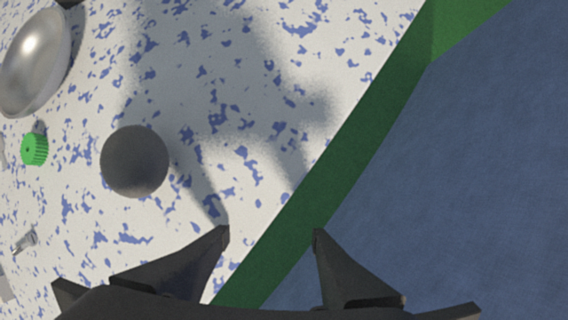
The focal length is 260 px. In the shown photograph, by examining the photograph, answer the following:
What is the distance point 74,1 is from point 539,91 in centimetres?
66.1

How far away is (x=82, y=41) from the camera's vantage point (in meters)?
0.15

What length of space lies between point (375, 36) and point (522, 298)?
0.990 ft

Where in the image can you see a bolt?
[28,242]

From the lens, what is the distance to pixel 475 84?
556 millimetres

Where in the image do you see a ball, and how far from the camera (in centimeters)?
(134,161), 10.8 centimeters

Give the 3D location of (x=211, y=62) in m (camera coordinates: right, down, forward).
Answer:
(-0.045, -0.060, 0.150)

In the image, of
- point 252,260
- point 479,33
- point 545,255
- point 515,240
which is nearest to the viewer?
point 545,255

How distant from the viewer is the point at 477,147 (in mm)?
420

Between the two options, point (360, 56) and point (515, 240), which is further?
point (515, 240)

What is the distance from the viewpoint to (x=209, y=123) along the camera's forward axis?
14.7cm

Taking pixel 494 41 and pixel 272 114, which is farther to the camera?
pixel 494 41

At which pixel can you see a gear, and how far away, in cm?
(34, 149), 12.7 cm

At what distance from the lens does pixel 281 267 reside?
105.8 cm

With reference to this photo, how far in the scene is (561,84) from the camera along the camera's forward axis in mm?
238

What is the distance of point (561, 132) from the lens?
21.6 centimetres

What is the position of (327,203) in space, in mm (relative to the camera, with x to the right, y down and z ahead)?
(187, 183, 1082)

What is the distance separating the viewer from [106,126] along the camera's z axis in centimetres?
14.5

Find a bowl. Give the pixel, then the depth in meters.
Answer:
[35, 63], 0.142 meters

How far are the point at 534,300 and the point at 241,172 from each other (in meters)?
0.31

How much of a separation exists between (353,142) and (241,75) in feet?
3.31
